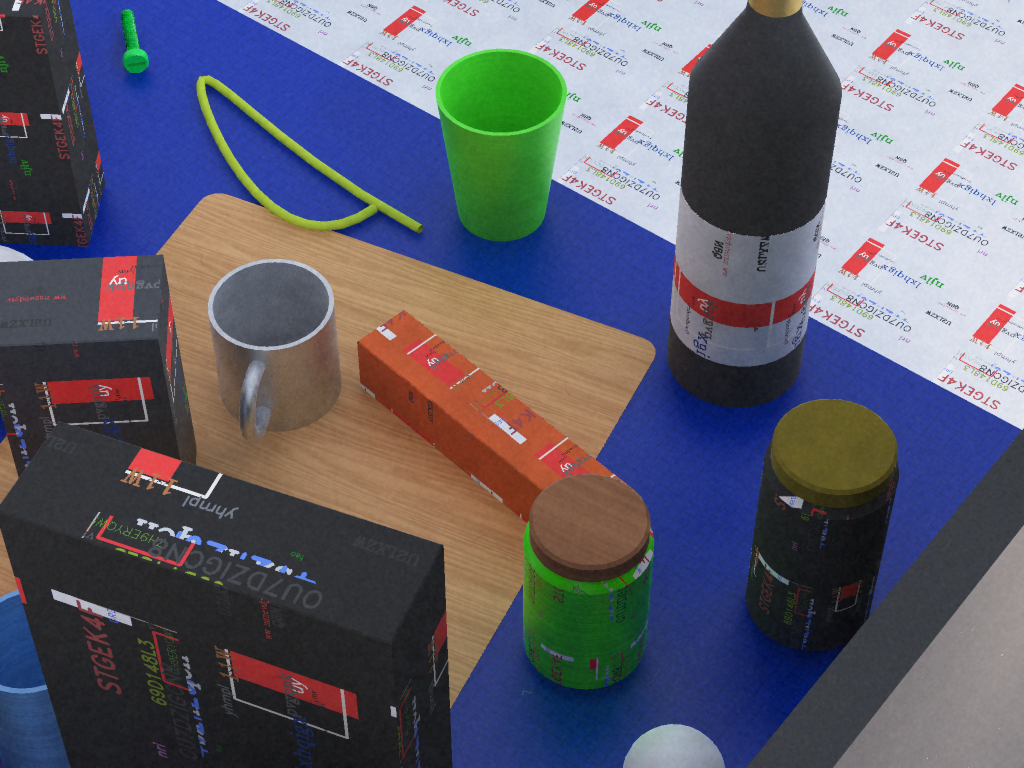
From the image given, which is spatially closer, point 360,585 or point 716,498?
point 360,585

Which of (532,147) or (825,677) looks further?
(532,147)

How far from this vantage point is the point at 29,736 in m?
1.140

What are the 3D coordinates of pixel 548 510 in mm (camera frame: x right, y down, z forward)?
(20, 69, 1175)

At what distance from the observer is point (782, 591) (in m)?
1.217

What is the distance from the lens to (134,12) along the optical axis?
1.644 meters

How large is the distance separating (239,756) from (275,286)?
1.320ft

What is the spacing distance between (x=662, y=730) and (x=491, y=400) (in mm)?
259

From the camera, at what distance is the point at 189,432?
1.319 metres

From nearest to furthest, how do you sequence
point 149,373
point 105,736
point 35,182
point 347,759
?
point 347,759 → point 105,736 → point 149,373 → point 35,182

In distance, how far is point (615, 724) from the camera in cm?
122.3

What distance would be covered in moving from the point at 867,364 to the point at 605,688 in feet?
1.011

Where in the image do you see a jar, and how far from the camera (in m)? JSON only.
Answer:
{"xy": [821, 523], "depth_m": 1.159}

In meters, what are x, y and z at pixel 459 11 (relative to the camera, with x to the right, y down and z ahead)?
(-0.073, -0.517, 2.979)

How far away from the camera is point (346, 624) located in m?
0.931

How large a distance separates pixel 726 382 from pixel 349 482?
24.7cm

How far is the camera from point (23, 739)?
114.3 cm

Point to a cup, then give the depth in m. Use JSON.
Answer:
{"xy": [501, 163], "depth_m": 1.412}

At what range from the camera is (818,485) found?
114.6 cm
